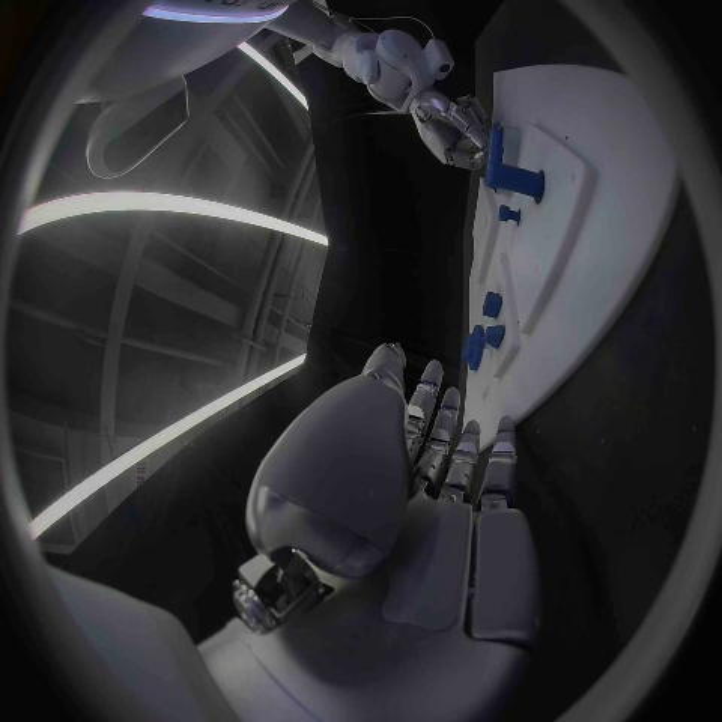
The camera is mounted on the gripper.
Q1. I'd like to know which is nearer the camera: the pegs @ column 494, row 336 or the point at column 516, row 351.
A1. The point at column 516, row 351.

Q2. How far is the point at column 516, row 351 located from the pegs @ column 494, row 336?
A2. About 2.7 cm.

